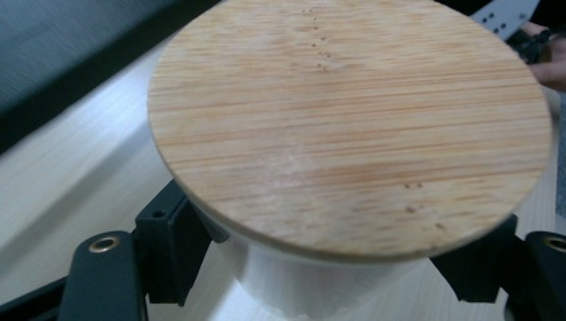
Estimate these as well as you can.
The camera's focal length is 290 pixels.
Is the separation between pixel x=106, y=241 and the camera under 5 centimetres? Answer yes or no.
Answer: no
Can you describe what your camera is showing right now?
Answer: A pale container with a round, light wooden lid sits between two black gripper fingers above a light-coloured surface, with part of a hand visible at the upper right.
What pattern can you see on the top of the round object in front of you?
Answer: Wood grain streaks with small dark specks
how far away is pixel x=401, y=74 from the camera in this shot
[centimetres]
Answer: 6.1 centimetres
